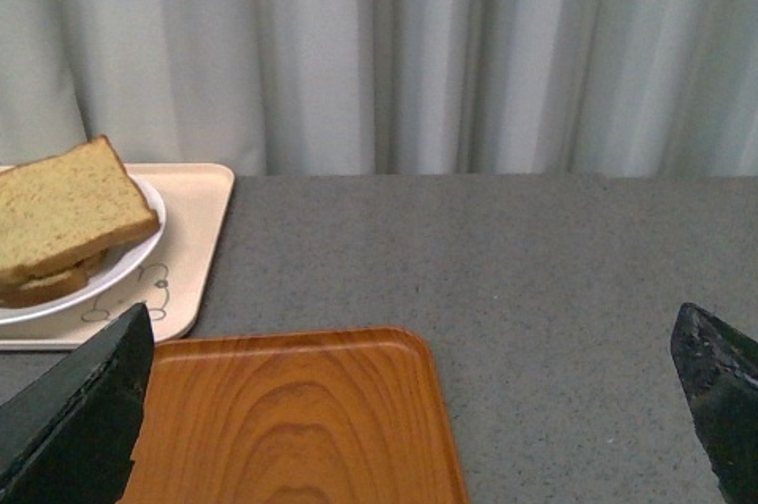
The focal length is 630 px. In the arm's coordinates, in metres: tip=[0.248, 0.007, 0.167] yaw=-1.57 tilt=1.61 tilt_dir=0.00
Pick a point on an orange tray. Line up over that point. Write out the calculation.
Orange tray: pixel (295, 439)
Where the gripper would land: below the image
Gap right in the image ≈ -0.050 m
Gap up in the image ≈ 0.198 m
Image right, in the arm's axes = (cos(yaw), sin(yaw)) = (cos(-1.57), sin(-1.57)) = (0.001, -1.000)
Image up, in the arm's axes = (-sin(yaw), cos(yaw)) = (1.000, 0.001)
Move = gap right · image right + gap up · image up = -0.050 · (0.001, -1.000) + 0.198 · (1.000, 0.001) = (0.198, 0.050) m
New position = tip + move = (0.248, 0.007) + (0.198, 0.050) = (0.446, 0.057) m
Length of the move = √(0.198² + 0.050²) = 0.204 m
Lined up before the move (within 0.02 m)? 0.204 ≥ 0.02, so no
